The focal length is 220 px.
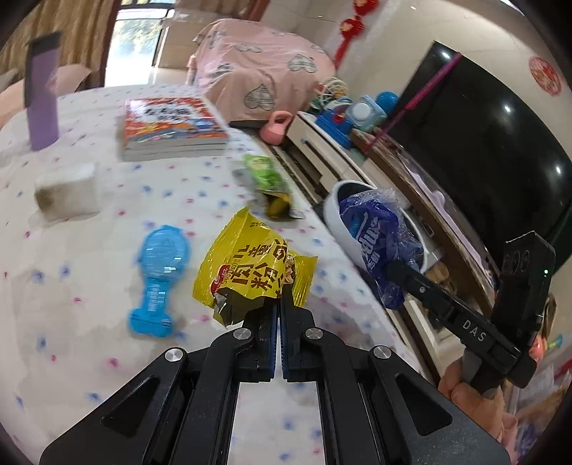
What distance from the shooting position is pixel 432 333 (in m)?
0.773

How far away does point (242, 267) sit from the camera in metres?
0.106

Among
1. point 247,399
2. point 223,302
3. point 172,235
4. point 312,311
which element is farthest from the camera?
point 312,311

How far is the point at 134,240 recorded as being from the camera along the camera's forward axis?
0.181 metres

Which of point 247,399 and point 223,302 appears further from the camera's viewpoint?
point 247,399

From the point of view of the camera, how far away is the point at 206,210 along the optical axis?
24.1cm

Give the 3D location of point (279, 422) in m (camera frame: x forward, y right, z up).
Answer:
(0.128, 0.003, -0.148)

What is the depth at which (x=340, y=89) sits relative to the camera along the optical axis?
1.216 m

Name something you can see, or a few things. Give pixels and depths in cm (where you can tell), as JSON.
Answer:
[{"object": "dotted tablecloth", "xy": [89, 286], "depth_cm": 13.5}, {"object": "blue plastic fan", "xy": [161, 275], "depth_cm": 16.3}, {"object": "bin", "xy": [340, 222]}, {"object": "green wrapper", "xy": [266, 175], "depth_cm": 29.2}, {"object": "white sponge block", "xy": [66, 193]}, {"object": "purple bottle", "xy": [43, 93]}]

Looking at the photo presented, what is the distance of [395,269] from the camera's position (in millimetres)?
153

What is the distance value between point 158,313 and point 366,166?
1.104 m

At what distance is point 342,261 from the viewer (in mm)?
265

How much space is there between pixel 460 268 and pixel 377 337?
0.776 metres

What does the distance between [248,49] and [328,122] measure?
821 mm

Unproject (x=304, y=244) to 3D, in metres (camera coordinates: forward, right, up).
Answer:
(0.263, 0.035, -0.012)

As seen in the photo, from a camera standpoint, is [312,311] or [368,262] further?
[312,311]

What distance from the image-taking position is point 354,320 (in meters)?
0.220

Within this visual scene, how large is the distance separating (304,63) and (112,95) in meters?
1.283
